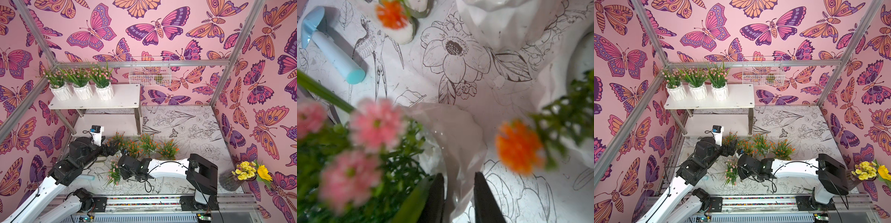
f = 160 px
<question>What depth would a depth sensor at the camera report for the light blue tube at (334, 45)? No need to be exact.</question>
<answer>234 millimetres</answer>
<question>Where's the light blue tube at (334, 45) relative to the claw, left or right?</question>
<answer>left</answer>
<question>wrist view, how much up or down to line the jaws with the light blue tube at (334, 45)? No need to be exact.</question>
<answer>up 43 millimetres</answer>
